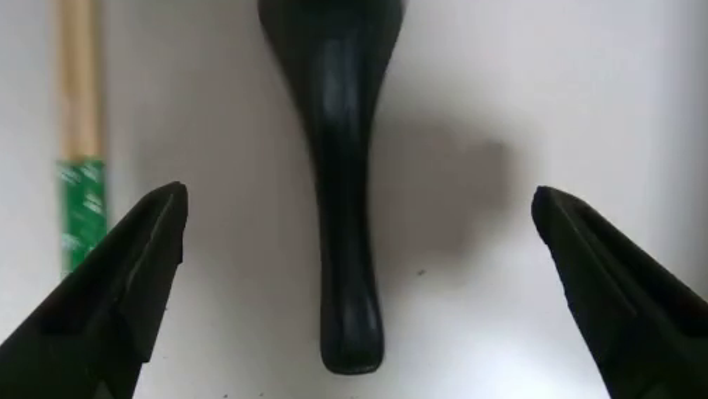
The distance between the lens and point (x=316, y=4) is 5 inches.
The image puts point (x=41, y=254) at a depth of 6 inches.
Point (x=108, y=142) lies at roughly 6 inches from the camera.
Point (x=436, y=339) appears at a camera distance of 7 inches.
